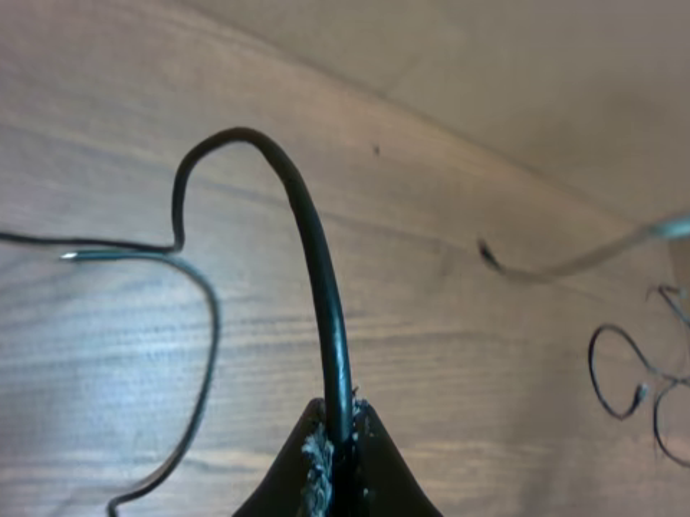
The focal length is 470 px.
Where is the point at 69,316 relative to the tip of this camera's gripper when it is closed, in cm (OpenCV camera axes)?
(-18.1, 0.4, 21.2)

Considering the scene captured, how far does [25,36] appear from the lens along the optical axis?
333 millimetres

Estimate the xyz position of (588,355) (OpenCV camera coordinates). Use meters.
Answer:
(0.345, 0.138, 0.657)

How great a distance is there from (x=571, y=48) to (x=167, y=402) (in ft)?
1.61

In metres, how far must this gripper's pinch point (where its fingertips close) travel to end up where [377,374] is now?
0.35

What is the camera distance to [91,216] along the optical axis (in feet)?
1.08

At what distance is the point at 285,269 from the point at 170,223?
102 millimetres

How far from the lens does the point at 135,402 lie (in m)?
0.32

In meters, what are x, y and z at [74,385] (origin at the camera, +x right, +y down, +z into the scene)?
(-0.174, 0.082, 0.298)

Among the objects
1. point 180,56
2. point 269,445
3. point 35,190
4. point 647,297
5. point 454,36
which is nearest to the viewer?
point 35,190

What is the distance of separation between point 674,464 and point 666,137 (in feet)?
1.67

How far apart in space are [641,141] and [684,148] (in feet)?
0.23

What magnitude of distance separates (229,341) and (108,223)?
0.405ft

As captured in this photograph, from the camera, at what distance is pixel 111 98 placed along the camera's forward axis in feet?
1.17

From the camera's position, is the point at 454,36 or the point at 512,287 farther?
the point at 512,287

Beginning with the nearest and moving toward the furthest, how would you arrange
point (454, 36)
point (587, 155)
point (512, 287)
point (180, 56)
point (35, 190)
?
point (35, 190) < point (180, 56) < point (454, 36) < point (512, 287) < point (587, 155)

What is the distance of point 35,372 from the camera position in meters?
0.29

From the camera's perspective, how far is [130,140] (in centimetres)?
35.8

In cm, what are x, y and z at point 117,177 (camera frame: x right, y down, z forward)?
(-16.9, -6.0, 34.5)

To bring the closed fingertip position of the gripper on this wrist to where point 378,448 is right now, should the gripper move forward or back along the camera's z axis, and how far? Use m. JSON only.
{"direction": "back", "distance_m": 0.024}

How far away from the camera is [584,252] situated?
0.72 meters

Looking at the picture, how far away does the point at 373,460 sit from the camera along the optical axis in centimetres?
6.7

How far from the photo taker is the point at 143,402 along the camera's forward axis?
12.55 inches

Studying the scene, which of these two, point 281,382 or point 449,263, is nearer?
point 281,382

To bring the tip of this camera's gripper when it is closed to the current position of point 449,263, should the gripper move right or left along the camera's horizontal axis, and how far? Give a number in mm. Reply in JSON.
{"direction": "right", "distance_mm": 119}

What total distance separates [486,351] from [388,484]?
1.655ft

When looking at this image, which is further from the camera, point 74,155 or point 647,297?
point 647,297
